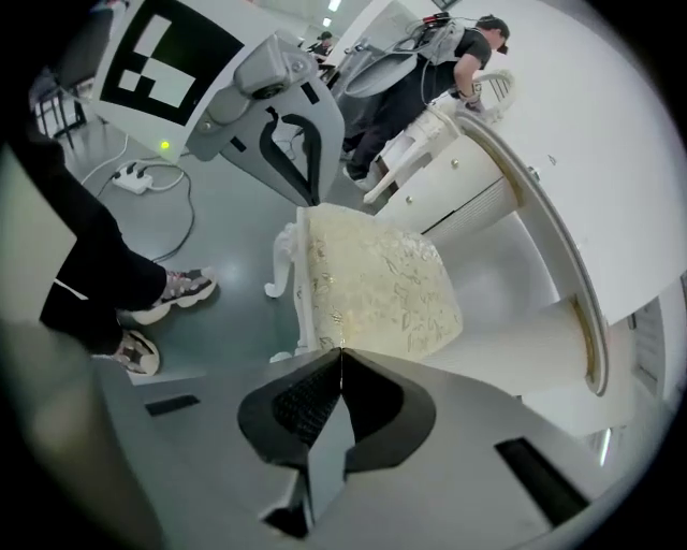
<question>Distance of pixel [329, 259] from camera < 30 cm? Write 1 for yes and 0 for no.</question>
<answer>1</answer>
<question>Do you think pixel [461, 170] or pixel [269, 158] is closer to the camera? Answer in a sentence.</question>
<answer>Pixel [269, 158] is the nearer one.</answer>
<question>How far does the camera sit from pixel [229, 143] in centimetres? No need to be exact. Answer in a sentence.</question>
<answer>The depth is 8 cm.</answer>
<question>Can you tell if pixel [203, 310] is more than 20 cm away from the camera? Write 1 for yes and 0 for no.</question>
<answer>1</answer>
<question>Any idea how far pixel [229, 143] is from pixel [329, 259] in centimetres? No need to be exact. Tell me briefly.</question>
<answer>roughly 14 cm</answer>
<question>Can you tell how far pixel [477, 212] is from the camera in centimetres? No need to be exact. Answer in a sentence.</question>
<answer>That's 48 cm.</answer>
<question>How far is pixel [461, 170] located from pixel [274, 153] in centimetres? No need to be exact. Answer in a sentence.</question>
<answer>I'd say 63 cm.</answer>
